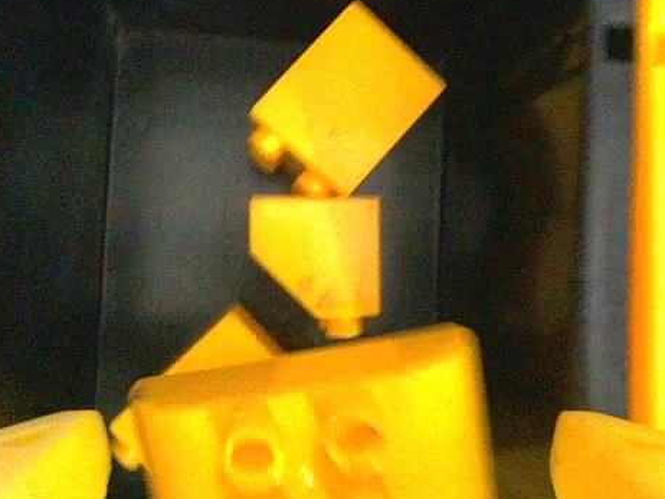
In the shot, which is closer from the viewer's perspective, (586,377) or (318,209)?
(586,377)

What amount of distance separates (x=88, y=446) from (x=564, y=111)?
102 mm

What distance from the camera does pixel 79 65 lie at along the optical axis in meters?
0.130

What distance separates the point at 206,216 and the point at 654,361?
4.59 inches

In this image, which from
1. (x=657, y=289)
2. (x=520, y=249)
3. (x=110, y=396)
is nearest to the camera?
(x=657, y=289)

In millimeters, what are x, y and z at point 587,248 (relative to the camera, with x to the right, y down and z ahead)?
(44, 0, 99)

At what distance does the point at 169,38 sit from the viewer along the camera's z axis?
158mm

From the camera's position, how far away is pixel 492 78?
13.6 cm

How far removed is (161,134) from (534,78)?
102 millimetres

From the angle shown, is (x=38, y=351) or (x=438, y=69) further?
(x=438, y=69)

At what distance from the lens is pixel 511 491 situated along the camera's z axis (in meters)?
0.125

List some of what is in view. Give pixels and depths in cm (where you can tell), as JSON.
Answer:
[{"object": "black bin", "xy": [12, 173], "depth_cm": 10.0}, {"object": "yellow brick", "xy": [300, 462]}]

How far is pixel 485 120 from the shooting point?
5.56 inches

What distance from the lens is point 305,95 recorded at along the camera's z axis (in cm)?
13.6

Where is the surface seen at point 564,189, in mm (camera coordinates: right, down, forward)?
(43, -11, 106)

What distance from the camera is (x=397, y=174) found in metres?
0.171

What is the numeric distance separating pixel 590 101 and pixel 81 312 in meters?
0.124

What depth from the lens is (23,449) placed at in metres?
0.076
